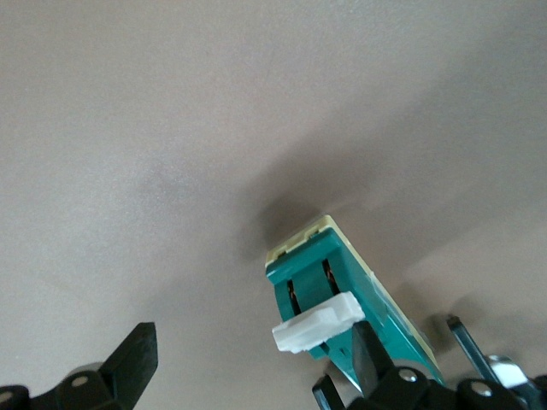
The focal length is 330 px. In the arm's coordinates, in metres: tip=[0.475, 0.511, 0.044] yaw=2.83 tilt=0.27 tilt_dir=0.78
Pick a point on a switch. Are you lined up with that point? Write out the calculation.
Switch: pixel (359, 290)
Where the gripper would land: (266, 275)
Error right in the image ≈ 0.049 m
Error up in the image ≈ 0.023 m (measured parallel to the ground, though from here the point appears below the landing spot)
Image right, in the arm's axes = (cos(yaw), sin(yaw)) = (cos(2.83), sin(2.83)) = (-0.952, 0.307)
Image up, in the arm's axes = (-sin(yaw), cos(yaw)) = (-0.307, -0.952)
Move = error right * image right + error up * image up = 0.049 * (-0.952, 0.307) + 0.023 * (-0.307, -0.952) = (-0.054, -0.007) m
Target = tip + move = (0.475, 0.511) + (-0.054, -0.007) = (0.421, 0.504) m
Distance to move = sqrt((-0.054)^2 + (-0.007)^2) = 0.054 m
Lined up (within 0.02 m)? 0.054 >= 0.02, so no
